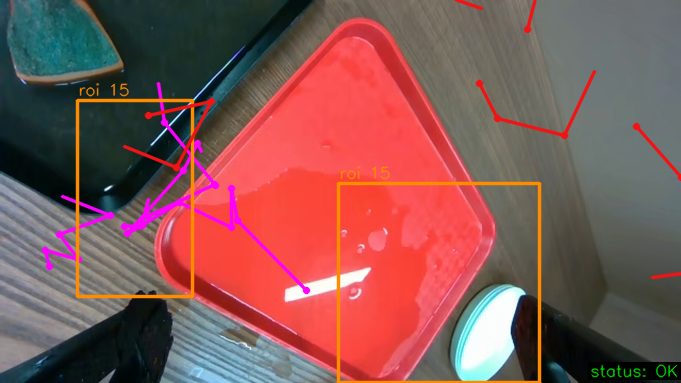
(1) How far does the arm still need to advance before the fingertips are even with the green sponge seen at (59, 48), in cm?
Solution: 14.1 cm
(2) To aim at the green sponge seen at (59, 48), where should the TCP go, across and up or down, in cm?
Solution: 16.1 cm left, 6.0 cm up
